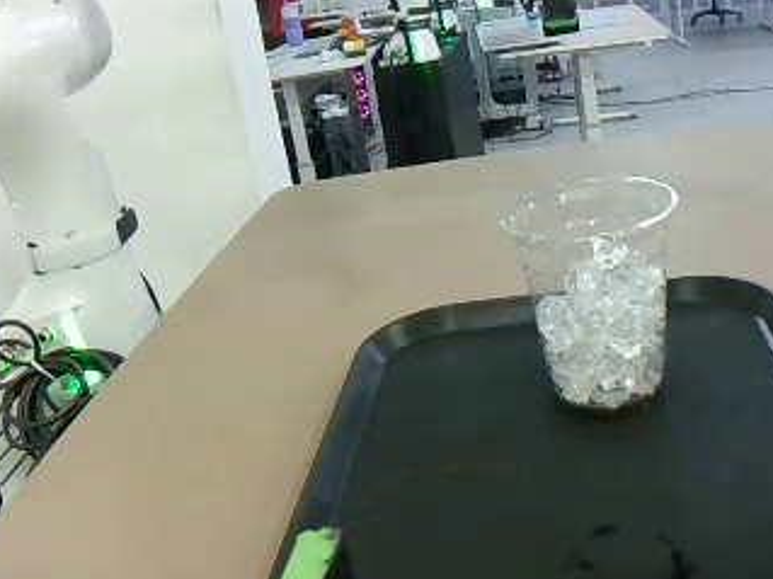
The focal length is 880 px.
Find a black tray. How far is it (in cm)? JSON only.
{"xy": [568, 568], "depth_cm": 33.5}
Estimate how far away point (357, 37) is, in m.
3.21
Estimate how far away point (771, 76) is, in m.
4.94
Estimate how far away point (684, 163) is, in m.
0.82
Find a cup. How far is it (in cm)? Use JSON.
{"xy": [590, 236], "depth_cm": 40.4}
